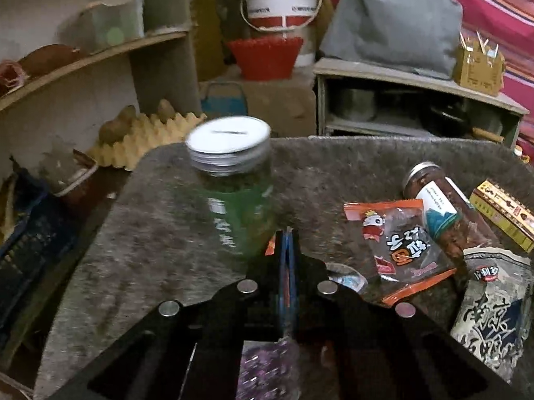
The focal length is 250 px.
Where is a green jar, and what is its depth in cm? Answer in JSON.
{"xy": [229, 150], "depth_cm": 15.0}
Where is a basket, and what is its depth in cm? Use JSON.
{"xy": [265, 57], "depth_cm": 66.0}
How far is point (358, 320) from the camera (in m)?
0.06
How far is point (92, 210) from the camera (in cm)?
40.7
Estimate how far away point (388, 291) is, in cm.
17.5
